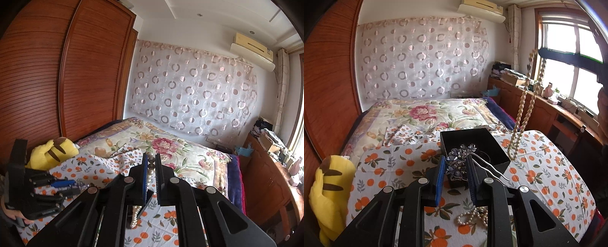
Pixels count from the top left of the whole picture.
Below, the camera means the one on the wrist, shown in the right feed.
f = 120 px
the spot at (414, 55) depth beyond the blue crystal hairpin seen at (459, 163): 1.41 m
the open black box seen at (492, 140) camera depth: 0.28 m
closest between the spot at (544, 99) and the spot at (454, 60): The spot at (544, 99)
